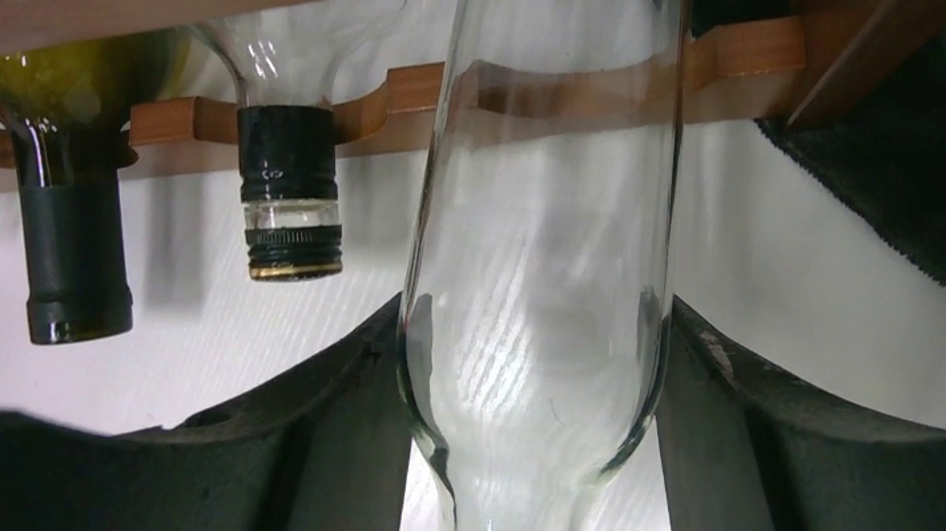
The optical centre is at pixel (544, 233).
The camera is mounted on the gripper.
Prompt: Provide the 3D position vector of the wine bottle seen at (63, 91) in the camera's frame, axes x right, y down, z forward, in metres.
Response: -0.164, -0.049, 0.194

